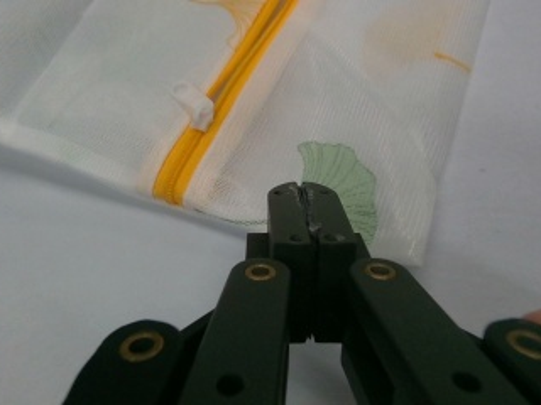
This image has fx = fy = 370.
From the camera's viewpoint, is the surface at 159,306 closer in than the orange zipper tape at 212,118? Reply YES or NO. YES
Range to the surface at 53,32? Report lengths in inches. 7.3 in
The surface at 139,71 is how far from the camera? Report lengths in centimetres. 17.3 cm
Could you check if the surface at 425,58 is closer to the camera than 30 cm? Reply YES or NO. YES
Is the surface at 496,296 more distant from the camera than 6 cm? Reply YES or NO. YES
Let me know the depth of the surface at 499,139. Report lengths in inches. 5.2 in
